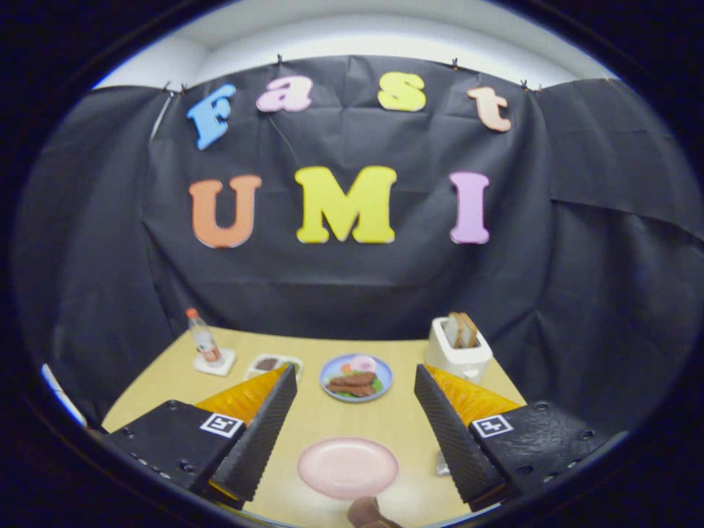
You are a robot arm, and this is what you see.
Q: With the wooden table seen at (321,418) as zero, what's the depth of the white coaster seen at (224,366) (centimetres)? Use a full sentence.
A: The additional distance from the camera to the white coaster seen at (224,366), beyond the wooden table seen at (321,418), is 13.3 cm.
Q: From the camera's point of view, is the surface at (420,421) or the surface at (535,164) farther away? Use a full sentence.
A: From the camera's viewpoint, the farther of the surface at (535,164) and the surface at (420,421) is the surface at (535,164).
Q: Give an estimate of the distance between the white coaster seen at (224,366) and the small white dish seen at (270,363). Give it in centimetres. Use a full sentence.
A: The white coaster seen at (224,366) and the small white dish seen at (270,363) sit about 15.0 cm from each other.
Q: Which one's further back, the small white dish seen at (270,363) or the surface at (215,243)? Use a full sentence.
A: When the small white dish seen at (270,363) and the surface at (215,243) are compared by camera distance, the farther is the surface at (215,243).
